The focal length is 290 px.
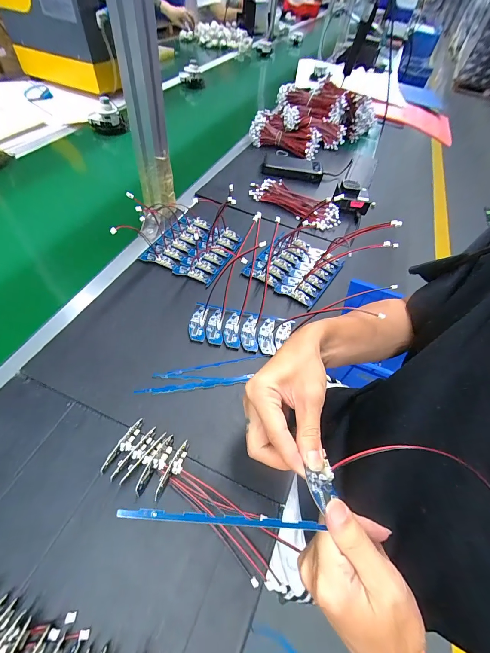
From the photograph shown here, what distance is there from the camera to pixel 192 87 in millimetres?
1125

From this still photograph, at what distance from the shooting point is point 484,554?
0.24m

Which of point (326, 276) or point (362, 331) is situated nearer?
point (362, 331)

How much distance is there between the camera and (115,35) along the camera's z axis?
13.86 inches

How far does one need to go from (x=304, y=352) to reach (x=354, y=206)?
52.9 cm

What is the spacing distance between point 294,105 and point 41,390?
0.99 meters

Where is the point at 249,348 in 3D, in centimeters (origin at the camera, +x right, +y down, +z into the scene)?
(0.6, 3.2, 42.2)

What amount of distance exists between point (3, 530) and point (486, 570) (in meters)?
0.43

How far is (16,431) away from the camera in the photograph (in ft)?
1.08

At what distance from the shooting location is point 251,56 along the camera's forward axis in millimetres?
1577

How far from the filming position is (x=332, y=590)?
18.4 cm

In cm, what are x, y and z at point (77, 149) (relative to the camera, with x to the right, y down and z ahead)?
(-55.3, -58.5, 95.4)

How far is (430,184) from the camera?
6.789 feet

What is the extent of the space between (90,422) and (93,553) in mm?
128

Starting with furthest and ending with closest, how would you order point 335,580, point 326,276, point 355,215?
point 355,215
point 326,276
point 335,580

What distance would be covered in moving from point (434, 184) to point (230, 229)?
2.23 meters

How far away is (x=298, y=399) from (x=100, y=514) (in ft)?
0.77

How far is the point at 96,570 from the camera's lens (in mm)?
267

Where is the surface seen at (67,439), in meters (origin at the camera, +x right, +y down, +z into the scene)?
(-0.204, 0.129, 0.331)

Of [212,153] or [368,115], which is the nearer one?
[368,115]

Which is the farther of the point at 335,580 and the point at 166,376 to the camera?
the point at 166,376

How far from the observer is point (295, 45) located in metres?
1.88

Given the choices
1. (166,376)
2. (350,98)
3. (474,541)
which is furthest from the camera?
(350,98)
